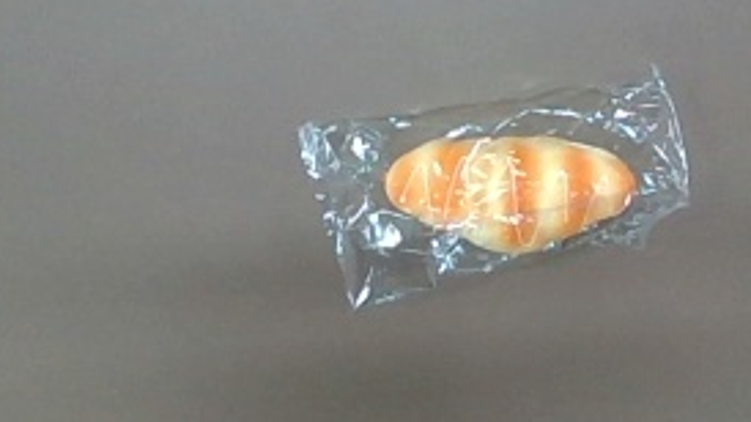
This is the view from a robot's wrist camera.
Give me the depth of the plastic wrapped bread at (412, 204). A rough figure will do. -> 57 centimeters.
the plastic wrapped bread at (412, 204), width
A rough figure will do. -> 9 centimeters.
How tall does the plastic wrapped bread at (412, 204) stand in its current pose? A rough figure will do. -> 3 centimeters.
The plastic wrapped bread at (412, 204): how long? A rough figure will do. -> 20 centimeters.
